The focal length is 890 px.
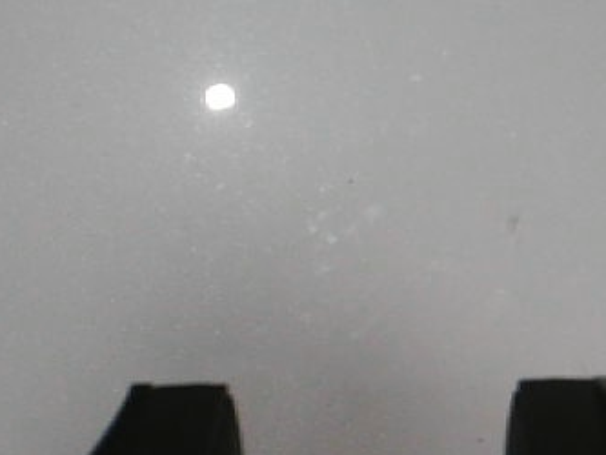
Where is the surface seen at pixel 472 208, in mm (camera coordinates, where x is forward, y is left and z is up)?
(306, -58, 7)

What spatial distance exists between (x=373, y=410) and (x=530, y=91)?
5.11 inches

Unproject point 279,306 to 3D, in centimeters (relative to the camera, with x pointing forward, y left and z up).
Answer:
(29.6, 0.8, -2.6)

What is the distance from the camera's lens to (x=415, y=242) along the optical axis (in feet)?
0.990

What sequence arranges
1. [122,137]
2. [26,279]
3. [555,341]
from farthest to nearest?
1. [122,137]
2. [26,279]
3. [555,341]

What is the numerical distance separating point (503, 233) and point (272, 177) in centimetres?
8.3

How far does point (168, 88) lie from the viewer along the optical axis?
33.3cm

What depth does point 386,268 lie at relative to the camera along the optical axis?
29.9cm

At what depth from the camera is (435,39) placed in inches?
13.19

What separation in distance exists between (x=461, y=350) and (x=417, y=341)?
0.047 ft

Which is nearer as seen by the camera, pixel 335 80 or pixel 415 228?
pixel 415 228

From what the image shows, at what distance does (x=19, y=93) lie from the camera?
1.104 ft

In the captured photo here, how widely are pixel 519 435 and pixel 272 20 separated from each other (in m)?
0.263

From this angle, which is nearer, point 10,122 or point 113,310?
point 113,310

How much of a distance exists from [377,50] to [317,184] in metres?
0.061

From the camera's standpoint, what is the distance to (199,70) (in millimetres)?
336

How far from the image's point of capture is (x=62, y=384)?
0.291 meters

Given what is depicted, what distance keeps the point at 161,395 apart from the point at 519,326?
0.652 feet

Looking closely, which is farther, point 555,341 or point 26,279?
point 26,279

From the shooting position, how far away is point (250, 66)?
1.100 ft

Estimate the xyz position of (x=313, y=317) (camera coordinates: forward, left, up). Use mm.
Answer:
(294, -4, -29)

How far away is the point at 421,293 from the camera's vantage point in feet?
0.966

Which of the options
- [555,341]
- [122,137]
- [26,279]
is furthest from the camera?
[122,137]
